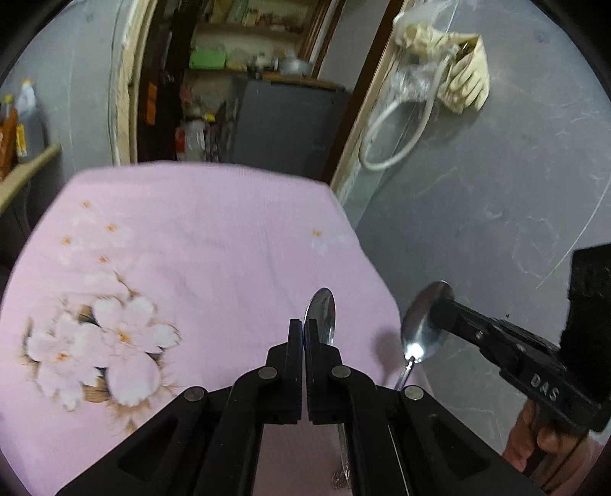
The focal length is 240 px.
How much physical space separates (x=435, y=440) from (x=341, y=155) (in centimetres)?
81.2

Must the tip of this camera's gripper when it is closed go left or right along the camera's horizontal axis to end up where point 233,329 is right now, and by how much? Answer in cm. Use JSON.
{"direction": "left", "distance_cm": 5.8}

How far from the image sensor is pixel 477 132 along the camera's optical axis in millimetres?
387

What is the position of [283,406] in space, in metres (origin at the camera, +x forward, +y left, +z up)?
(0.066, 0.006, -0.045)

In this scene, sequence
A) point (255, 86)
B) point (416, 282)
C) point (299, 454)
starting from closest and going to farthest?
point (299, 454) < point (416, 282) < point (255, 86)

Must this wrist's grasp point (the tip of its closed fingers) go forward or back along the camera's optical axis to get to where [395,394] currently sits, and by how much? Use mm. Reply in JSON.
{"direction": "back", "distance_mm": 62}

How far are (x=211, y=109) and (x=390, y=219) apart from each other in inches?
61.57

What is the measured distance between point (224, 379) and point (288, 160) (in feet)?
3.360

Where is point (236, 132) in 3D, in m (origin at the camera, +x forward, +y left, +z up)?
(0.821, 0.268, 0.546)

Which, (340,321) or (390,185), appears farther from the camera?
(390,185)

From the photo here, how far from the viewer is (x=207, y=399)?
64 mm

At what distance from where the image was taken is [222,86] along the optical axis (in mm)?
1312

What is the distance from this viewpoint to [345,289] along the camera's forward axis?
0.845 ft

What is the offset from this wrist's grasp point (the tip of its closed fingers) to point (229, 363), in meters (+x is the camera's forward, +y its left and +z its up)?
(0.037, 0.056, -0.042)

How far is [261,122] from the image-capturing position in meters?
0.823

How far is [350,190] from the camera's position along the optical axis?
0.783 m

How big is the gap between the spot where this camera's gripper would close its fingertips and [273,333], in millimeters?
75

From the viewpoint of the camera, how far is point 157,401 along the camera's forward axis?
127 millimetres

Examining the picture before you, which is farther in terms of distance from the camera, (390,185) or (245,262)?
(390,185)

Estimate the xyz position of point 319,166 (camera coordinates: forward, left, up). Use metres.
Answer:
(1.084, -0.086, 0.490)

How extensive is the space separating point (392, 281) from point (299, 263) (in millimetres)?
560

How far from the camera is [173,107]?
945mm

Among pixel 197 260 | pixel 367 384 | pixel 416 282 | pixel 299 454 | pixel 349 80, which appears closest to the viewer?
pixel 367 384

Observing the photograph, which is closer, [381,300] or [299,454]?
[299,454]

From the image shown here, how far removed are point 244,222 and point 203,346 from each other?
0.164 meters

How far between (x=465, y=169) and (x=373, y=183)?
36.0 centimetres

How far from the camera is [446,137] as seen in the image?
479 millimetres
